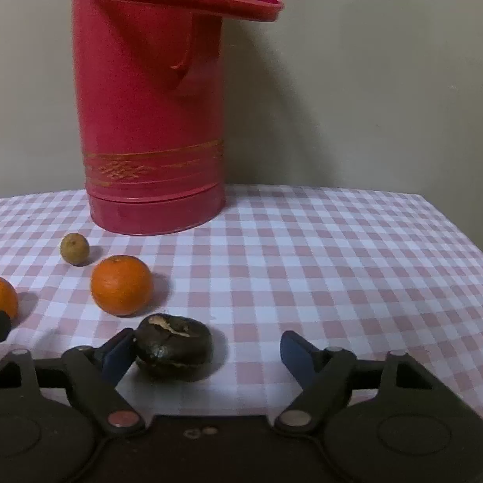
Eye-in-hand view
(1) Which object has less sideways clearance from the picture's right border, the brownish fruit at (75, 246) or the dark brown fruit at (173, 347)?
Solution: the dark brown fruit
(2) Flicking between left and right images of a stereo camera here, which would appear to jump more: the brownish fruit at (75, 246) or the dark brown fruit at (173, 347)?
Solution: the dark brown fruit
(3) Rebuilding this photo as paper cutout layers, should the brownish fruit at (75, 246) be placed behind the dark brown fruit at (173, 347)?
Solution: yes
(4) Which side of the dark brown fruit at (173, 347) is the brownish fruit at (75, 246) on, right or left?
Solution: left
(5) After rotating the image 180 degrees, would the brownish fruit at (75, 246) be shown higher than the red flask?
Solution: yes
